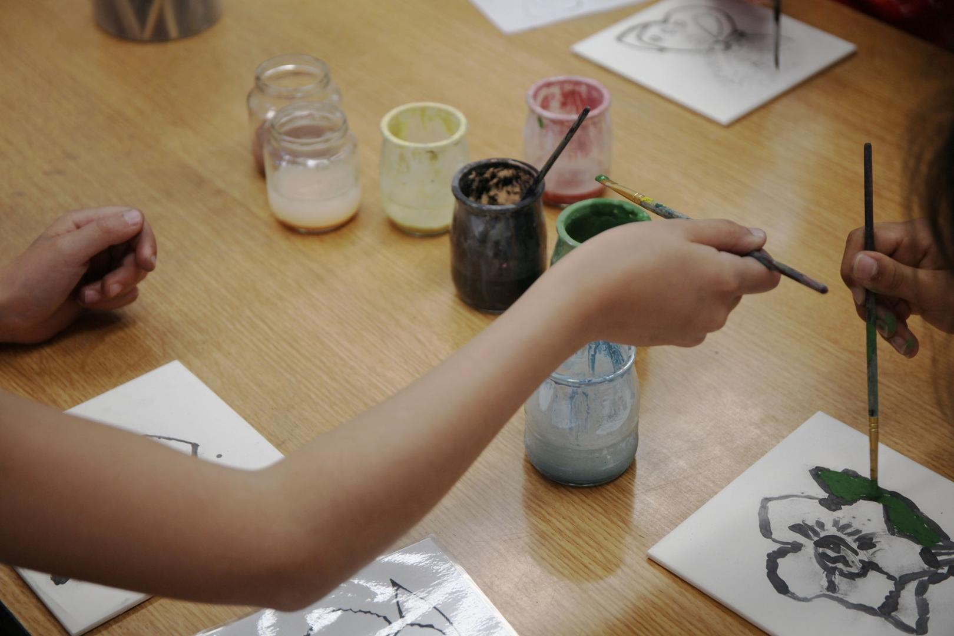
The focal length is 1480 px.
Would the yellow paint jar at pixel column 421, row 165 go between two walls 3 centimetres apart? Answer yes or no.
no
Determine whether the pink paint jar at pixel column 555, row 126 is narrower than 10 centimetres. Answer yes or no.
yes
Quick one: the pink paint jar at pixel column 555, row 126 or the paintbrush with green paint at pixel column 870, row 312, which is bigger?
the paintbrush with green paint
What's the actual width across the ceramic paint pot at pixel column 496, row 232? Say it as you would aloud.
six centimetres
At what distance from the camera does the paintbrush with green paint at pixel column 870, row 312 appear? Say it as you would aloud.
eighty-six centimetres
